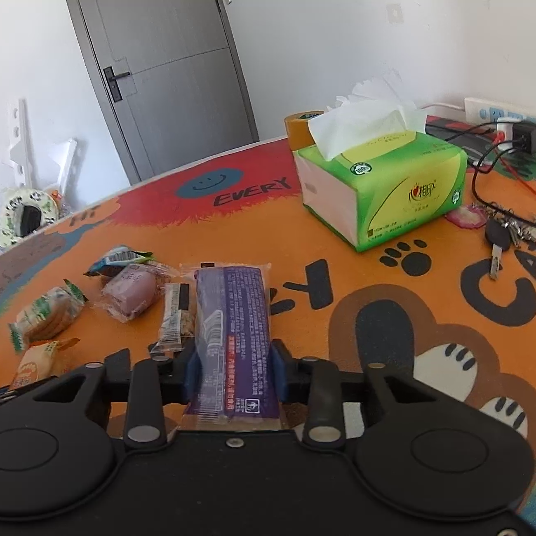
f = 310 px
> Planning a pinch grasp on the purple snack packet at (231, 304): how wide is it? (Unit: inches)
approximately 1.3 inches
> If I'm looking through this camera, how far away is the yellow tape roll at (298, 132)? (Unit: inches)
approximately 16.3 inches
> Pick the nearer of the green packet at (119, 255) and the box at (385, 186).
the box
